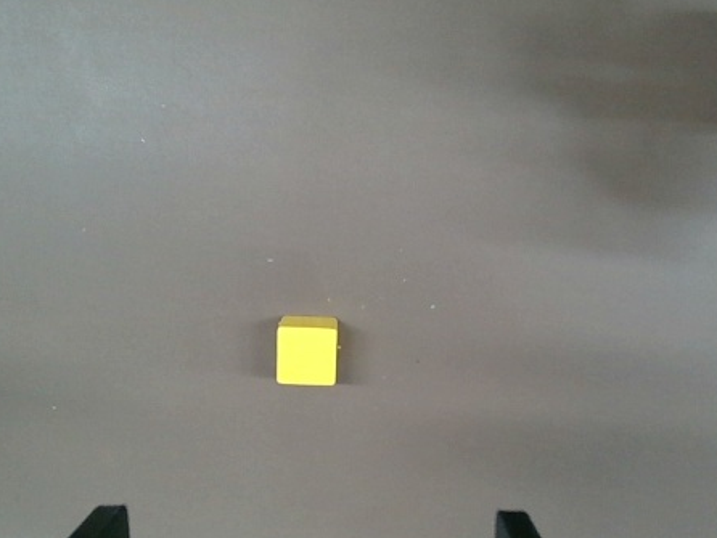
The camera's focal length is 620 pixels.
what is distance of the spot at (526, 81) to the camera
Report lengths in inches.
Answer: Somewhere near 21.2 inches.
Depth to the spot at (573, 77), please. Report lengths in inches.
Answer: It's 21.2 inches away.
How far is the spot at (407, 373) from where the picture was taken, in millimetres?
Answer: 571 millimetres, roughly.
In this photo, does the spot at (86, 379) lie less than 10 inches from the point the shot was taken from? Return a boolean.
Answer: false
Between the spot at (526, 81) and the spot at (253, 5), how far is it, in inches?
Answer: That's roughly 9.4 inches.
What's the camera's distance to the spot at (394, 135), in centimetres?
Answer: Depth: 54.4 centimetres.
